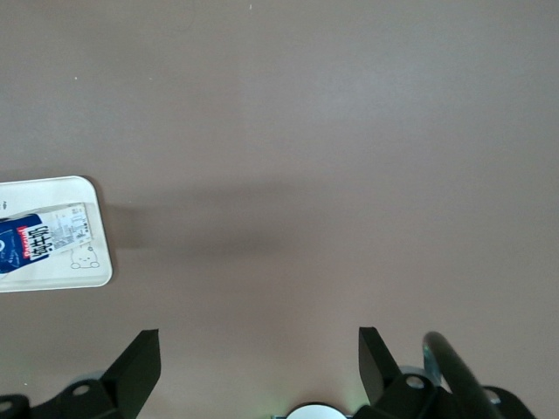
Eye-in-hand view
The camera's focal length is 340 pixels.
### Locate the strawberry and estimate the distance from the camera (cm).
I don't see a strawberry.

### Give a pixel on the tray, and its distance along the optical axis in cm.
x=61, y=266, 66.6cm

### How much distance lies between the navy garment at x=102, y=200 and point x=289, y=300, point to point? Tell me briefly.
The camera can't see the navy garment from here.

